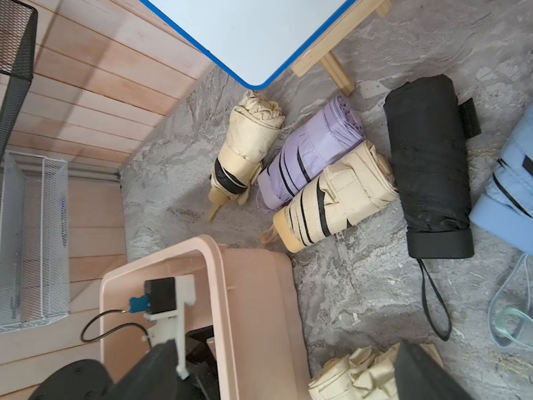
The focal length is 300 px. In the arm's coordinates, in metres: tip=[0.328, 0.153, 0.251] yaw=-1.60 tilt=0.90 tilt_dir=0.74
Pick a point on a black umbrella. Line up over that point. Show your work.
Black umbrella: at (429, 167)
Where the gripper would land: (462, 278)
Offset right in the picture ≈ -0.013 m
Offset up in the picture ≈ 0.093 m
Picture right, in the arm's axes = (cos(yaw), sin(yaw)) = (cos(-1.60), sin(-1.60)) = (-0.029, -1.000)
Picture up, in the arm's axes = (-sin(yaw), cos(yaw)) = (1.000, -0.029)
Move = offset right × picture right + offset up × picture up = -0.013 × (-0.029, -1.000) + 0.093 × (1.000, -0.029) = (0.093, 0.010) m
Target = tip + move = (0.328, 0.153) + (0.093, 0.010) = (0.421, 0.163) m
Distance to move = √(0.093² + 0.010²) = 0.094 m
Lined up already (within 0.02 m)? 0.094 ≥ 0.02, so no
